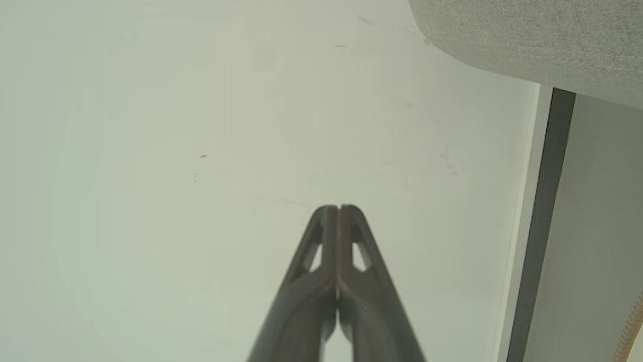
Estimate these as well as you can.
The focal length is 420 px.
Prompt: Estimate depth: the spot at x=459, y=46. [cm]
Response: 35.8 cm.

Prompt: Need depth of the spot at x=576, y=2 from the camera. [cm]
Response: 18.1 cm.

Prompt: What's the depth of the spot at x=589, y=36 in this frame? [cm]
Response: 18.5 cm.

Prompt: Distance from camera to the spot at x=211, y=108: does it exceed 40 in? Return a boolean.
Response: False

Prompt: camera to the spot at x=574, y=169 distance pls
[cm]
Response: 63.7 cm.

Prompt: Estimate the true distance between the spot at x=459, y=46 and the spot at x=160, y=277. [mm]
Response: 599 mm.

